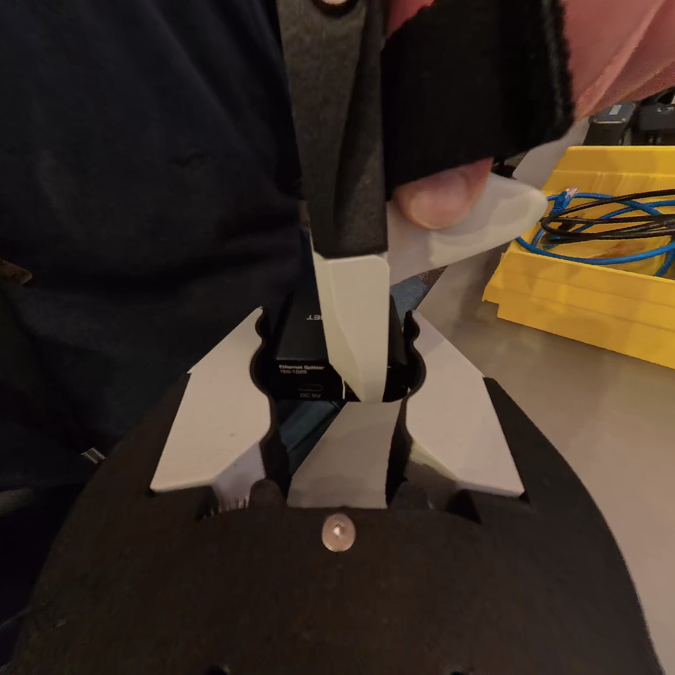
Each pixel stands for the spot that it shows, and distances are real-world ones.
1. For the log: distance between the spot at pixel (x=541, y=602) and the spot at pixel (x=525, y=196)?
7.8 centimetres
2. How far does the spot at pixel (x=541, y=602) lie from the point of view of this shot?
4.2 centimetres
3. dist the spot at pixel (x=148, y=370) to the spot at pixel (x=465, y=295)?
35.8 centimetres
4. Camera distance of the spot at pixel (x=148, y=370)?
21.6 centimetres
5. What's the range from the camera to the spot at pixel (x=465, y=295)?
37.1 centimetres
